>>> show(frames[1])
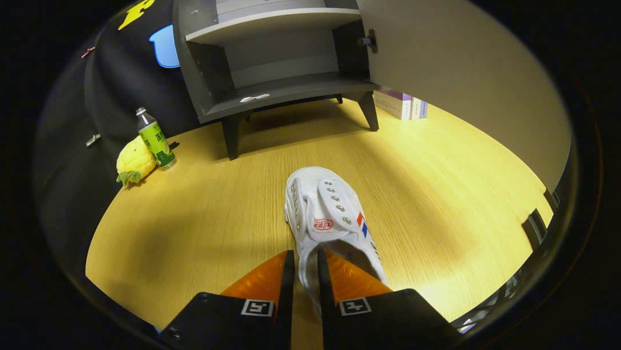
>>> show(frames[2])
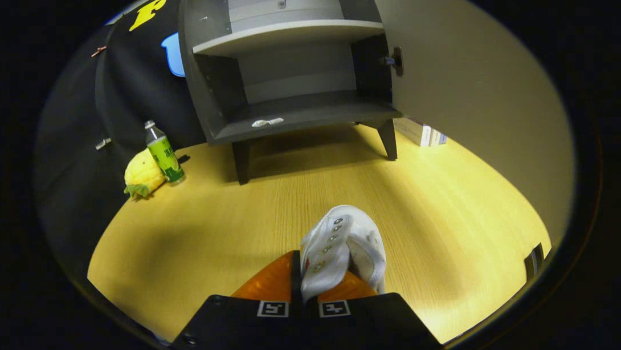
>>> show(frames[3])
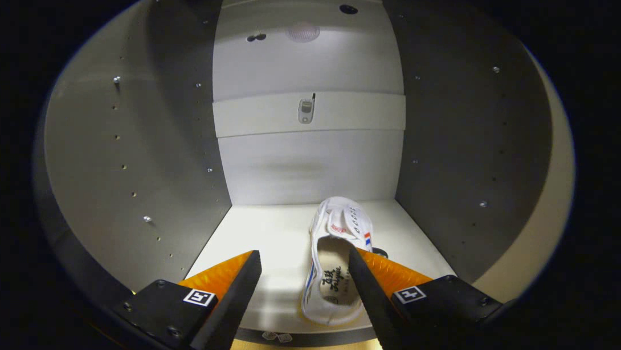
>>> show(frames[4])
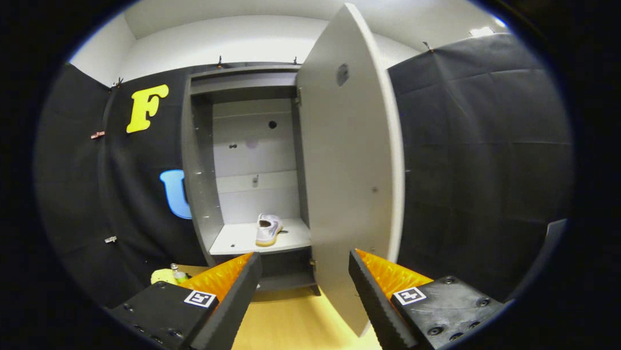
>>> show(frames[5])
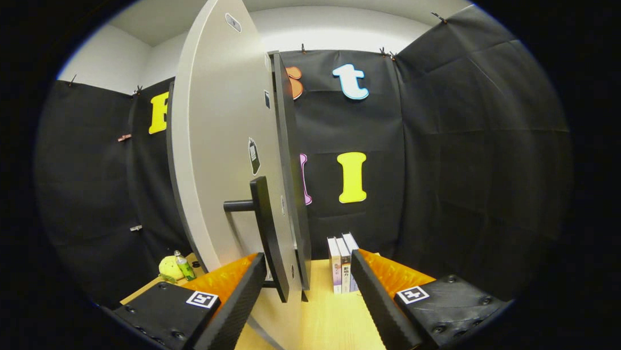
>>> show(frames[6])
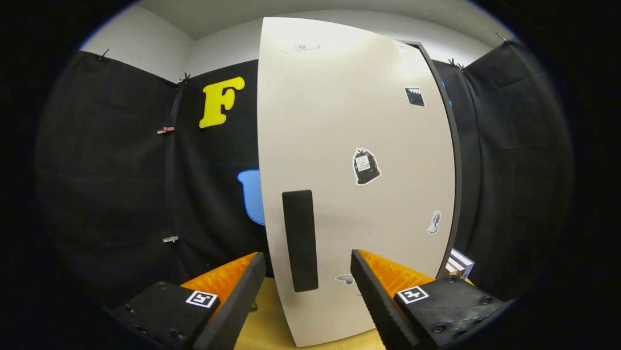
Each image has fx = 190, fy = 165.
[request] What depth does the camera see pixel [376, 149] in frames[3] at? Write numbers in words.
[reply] twelve inches
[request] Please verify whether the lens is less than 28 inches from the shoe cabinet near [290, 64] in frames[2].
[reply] yes
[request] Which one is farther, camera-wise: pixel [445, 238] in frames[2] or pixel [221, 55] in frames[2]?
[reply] pixel [221, 55] in frames[2]
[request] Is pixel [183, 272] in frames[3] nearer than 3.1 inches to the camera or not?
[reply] no
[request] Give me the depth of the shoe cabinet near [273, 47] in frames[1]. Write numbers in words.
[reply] seventeen inches
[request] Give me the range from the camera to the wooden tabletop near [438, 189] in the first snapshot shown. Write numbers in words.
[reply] nine inches
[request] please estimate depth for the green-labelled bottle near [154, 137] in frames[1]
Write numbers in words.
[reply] thirteen inches
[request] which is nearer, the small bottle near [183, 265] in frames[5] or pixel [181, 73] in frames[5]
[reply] pixel [181, 73] in frames[5]
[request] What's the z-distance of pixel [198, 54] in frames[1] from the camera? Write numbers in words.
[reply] ten inches
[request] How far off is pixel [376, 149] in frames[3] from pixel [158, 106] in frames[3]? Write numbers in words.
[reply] thirteen inches
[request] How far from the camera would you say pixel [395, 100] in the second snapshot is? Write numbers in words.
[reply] eleven inches
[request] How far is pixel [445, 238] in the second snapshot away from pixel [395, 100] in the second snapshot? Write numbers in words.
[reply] ten inches
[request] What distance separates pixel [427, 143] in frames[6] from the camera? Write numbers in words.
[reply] ten inches
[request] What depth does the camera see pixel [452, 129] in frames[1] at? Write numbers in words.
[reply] fifteen inches
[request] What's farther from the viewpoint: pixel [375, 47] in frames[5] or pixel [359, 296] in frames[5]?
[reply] pixel [375, 47] in frames[5]
